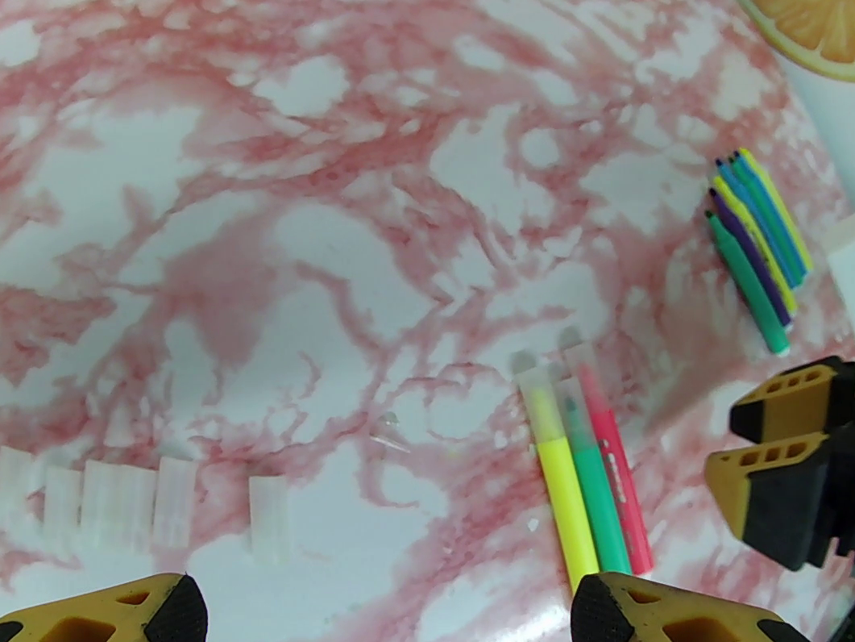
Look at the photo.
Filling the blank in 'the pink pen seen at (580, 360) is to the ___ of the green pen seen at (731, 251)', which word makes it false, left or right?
Right
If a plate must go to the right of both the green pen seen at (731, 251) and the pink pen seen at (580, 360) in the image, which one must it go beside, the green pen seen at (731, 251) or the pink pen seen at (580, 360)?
The green pen
